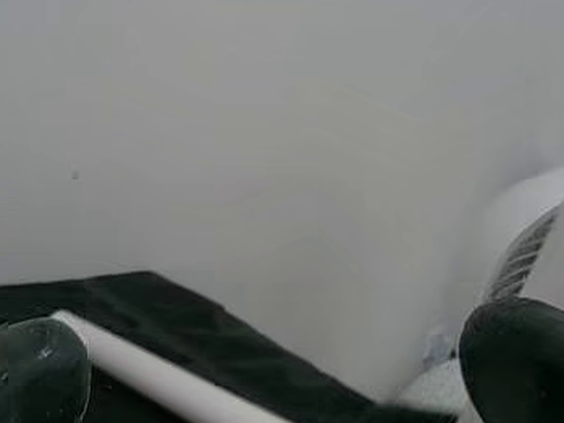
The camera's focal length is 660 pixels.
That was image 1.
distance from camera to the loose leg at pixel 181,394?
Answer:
436 mm
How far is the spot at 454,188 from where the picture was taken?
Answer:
899 mm
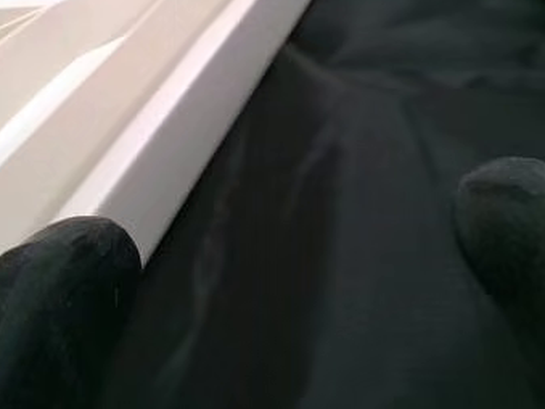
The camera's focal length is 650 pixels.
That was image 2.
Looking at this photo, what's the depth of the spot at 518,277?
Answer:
84 mm
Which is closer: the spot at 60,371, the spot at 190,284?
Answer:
the spot at 60,371
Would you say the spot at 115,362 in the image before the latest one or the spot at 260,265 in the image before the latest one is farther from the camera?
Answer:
the spot at 260,265 in the image before the latest one
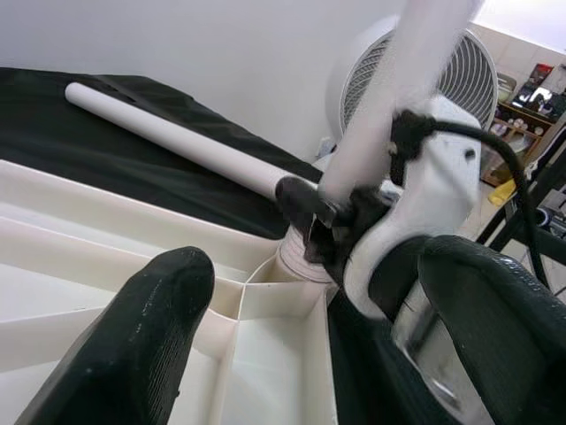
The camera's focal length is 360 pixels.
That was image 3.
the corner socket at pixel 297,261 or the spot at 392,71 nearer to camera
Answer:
the spot at 392,71
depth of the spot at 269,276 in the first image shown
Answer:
842 mm
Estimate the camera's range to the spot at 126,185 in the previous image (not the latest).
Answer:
184 mm
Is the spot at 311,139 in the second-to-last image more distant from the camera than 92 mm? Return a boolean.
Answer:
true
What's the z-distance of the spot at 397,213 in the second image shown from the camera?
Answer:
186 mm
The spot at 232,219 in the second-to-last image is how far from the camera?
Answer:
193 mm
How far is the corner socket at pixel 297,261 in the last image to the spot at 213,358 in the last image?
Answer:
84 mm
